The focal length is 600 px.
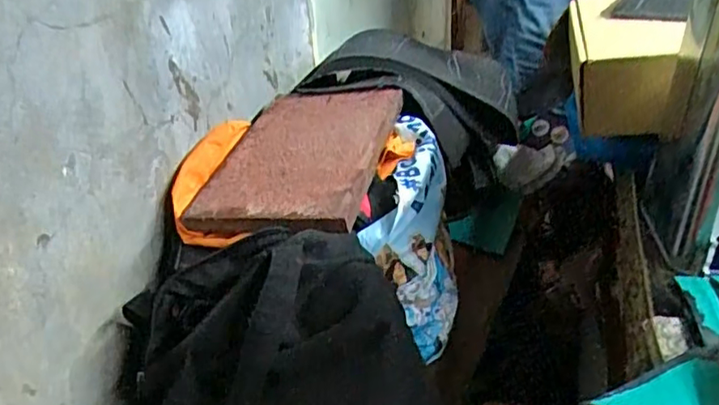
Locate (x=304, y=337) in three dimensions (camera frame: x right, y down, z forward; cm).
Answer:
(-4.6, 11.1, 49.6)

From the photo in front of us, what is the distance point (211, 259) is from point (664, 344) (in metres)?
0.38

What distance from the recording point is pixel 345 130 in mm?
708

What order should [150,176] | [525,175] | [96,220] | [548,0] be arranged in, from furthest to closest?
[548,0], [525,175], [150,176], [96,220]

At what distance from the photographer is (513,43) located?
44.10 inches

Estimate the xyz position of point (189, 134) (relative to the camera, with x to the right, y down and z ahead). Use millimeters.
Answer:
(-190, -77, 676)

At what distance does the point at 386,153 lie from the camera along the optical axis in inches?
26.16

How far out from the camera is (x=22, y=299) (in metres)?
0.50

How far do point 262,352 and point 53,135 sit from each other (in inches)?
9.98

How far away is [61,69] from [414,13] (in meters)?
1.20

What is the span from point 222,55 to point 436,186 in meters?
0.29

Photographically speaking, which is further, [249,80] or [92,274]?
[249,80]

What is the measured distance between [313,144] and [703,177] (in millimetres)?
397

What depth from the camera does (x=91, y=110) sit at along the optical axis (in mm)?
554

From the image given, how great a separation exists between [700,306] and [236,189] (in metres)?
0.44

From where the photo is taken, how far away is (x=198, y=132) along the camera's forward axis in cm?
68.6

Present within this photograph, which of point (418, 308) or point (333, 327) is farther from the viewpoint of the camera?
point (418, 308)

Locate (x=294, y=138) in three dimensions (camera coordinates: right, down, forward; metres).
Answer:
(-0.077, -0.076, 0.710)

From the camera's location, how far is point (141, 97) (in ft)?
1.98

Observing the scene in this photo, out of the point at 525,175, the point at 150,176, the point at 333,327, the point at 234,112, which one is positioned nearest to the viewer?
the point at 333,327

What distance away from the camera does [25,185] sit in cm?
48.6

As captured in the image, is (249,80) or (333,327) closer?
(333,327)

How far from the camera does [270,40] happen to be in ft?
2.83
